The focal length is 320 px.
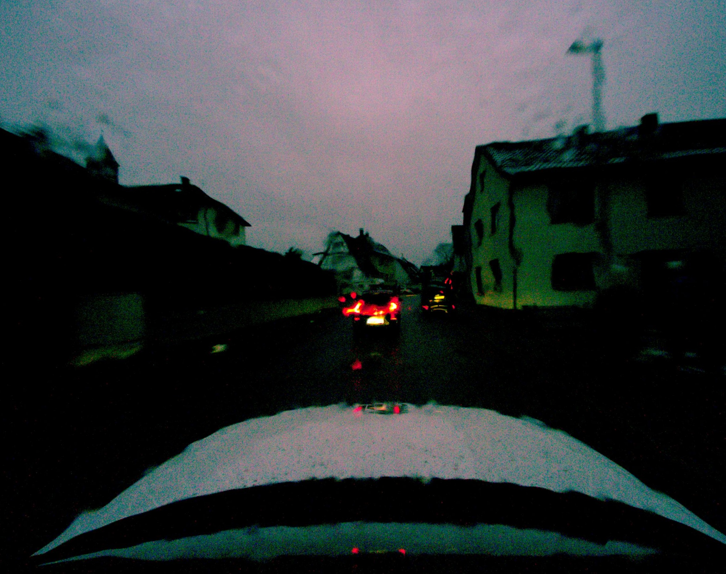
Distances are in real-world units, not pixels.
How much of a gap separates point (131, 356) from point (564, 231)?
573 inches

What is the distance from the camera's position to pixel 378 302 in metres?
9.72

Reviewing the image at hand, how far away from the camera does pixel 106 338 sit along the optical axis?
22.5ft

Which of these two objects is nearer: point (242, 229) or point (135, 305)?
point (135, 305)

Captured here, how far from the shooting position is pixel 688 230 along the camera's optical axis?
11262mm

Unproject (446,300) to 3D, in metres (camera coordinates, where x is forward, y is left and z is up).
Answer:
(16.51, -4.42, -0.72)

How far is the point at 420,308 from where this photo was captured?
16.9 meters

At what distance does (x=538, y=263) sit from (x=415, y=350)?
800cm

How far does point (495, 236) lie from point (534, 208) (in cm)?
241

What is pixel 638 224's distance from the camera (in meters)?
11.7

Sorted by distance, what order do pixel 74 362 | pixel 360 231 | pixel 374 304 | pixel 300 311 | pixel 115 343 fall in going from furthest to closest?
pixel 360 231
pixel 300 311
pixel 374 304
pixel 115 343
pixel 74 362

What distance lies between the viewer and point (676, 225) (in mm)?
11362

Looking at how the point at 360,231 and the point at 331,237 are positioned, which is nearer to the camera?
the point at 331,237

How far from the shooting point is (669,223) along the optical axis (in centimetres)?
1140

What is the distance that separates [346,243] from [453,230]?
56.9ft

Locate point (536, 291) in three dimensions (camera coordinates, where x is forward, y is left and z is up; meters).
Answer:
(12.55, -7.05, -0.19)

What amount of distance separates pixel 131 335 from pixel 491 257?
14434 millimetres

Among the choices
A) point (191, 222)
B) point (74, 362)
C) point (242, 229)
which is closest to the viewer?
point (74, 362)

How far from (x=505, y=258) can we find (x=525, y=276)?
112 centimetres

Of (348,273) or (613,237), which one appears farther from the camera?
(348,273)

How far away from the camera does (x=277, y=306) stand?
15.3m

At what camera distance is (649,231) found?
1158 cm

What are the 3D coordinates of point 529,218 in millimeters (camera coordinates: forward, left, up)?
(12635, -6820, 2761)
